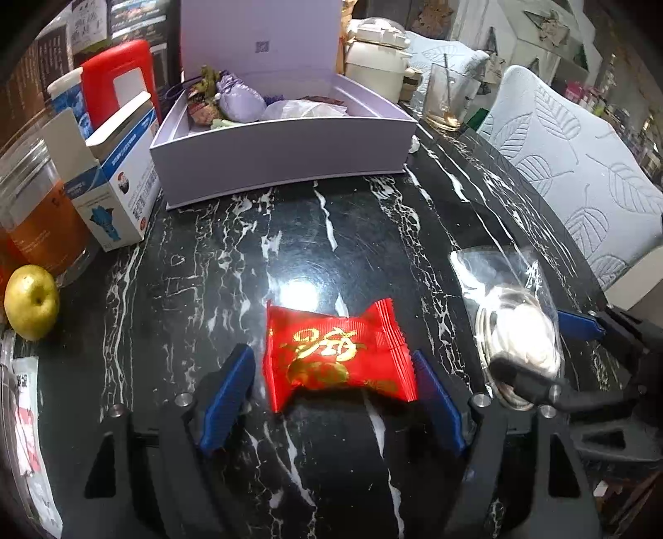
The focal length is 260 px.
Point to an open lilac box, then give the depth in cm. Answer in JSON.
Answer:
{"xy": [286, 163], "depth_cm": 18.3}

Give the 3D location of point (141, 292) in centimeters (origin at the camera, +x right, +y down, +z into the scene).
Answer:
(-12.1, 0.8, 13.1)

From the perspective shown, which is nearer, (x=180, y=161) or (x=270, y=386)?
(x=270, y=386)

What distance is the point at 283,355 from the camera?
105 mm

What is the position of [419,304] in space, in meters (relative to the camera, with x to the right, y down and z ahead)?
(0.055, 0.015, 0.149)

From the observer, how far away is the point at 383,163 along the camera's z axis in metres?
0.214

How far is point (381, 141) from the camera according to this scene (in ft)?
0.633

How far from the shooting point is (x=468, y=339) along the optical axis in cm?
13.8

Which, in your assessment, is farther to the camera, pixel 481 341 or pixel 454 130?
pixel 454 130

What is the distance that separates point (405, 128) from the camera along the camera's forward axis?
0.187 metres

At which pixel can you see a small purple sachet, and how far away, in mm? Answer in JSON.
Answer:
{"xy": [240, 101], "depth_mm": 218}

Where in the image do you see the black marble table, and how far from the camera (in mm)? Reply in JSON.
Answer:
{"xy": [331, 231], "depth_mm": 174}

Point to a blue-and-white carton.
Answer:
[118,186]

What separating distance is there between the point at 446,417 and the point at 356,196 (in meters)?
0.174

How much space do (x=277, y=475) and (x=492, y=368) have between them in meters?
0.123

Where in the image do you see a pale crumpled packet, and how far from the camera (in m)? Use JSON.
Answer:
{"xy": [305, 110], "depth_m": 0.220}

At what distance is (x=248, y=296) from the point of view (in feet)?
0.459

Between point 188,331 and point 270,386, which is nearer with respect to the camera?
point 270,386

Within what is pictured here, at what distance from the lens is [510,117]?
0.331m

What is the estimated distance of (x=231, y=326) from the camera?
5.06 inches

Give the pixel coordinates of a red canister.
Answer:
(120, 89)

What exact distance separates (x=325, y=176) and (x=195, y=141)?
0.368ft

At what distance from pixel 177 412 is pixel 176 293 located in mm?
91
